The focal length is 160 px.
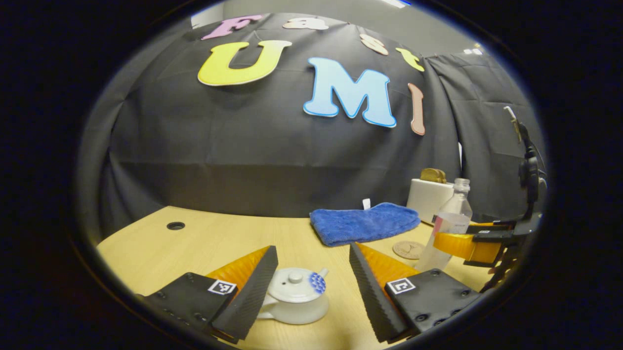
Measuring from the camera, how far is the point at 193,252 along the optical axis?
8.86 inches

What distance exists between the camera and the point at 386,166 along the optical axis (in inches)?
22.64

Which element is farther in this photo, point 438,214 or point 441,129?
point 441,129

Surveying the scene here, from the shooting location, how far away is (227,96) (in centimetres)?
42.2

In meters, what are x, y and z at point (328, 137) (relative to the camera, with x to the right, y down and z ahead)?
(0.058, -0.144, 0.516)

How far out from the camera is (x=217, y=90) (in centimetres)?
40.6

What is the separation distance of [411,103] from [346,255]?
31.10 inches

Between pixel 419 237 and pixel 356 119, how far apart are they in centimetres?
50.0

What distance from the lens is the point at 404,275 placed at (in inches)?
2.74

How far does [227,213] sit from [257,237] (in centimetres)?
20.0

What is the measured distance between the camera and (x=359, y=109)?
529mm

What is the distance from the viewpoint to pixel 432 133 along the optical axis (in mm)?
633

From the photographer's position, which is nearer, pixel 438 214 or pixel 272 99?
pixel 438 214

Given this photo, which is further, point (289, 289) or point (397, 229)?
point (397, 229)

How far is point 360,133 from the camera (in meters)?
0.54

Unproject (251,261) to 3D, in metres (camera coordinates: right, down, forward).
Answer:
(-0.048, 0.077, 0.101)

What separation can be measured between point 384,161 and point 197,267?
678mm
